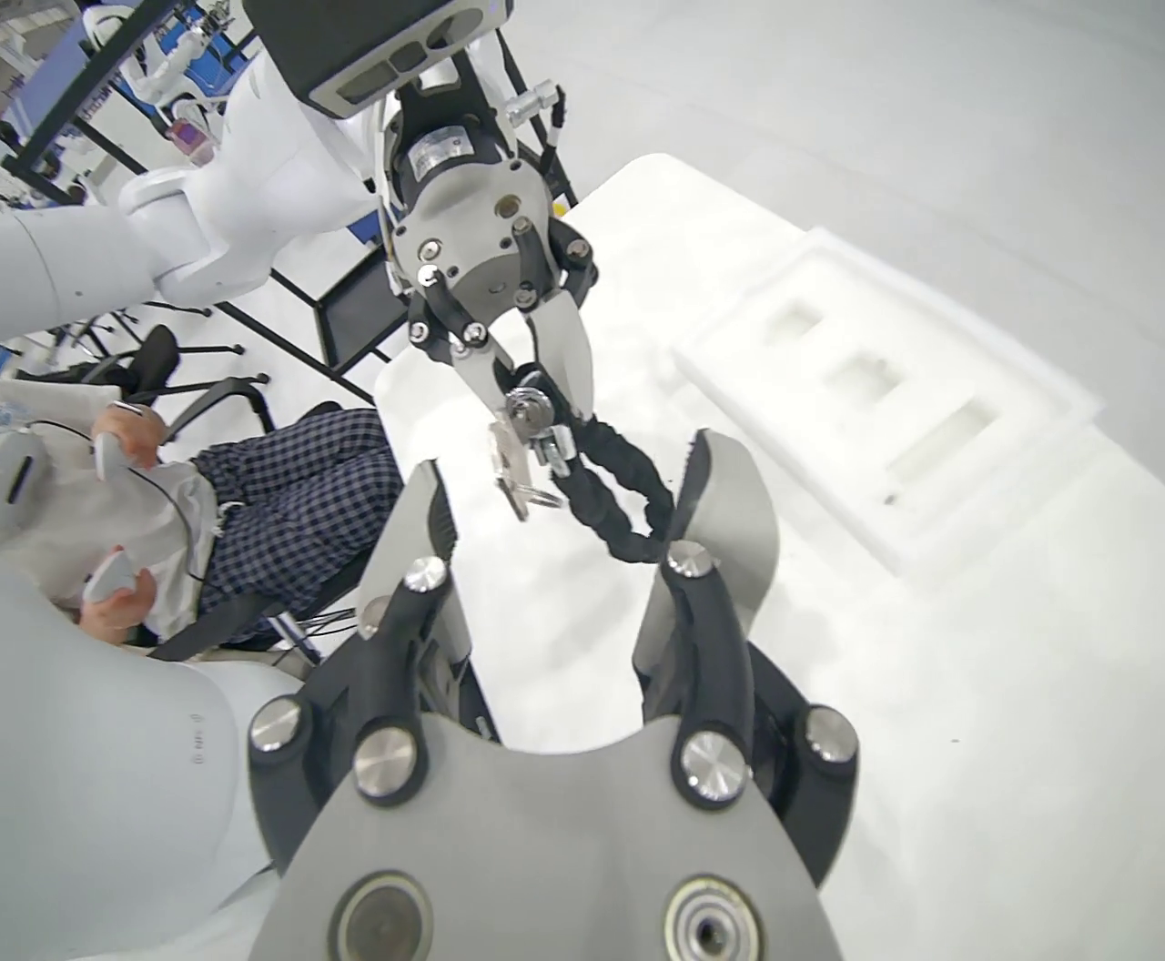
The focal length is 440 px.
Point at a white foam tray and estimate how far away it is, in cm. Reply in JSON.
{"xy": [904, 409], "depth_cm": 36.4}
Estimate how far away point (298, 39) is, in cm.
10.1
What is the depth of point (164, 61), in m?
2.170
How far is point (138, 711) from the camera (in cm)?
28.8
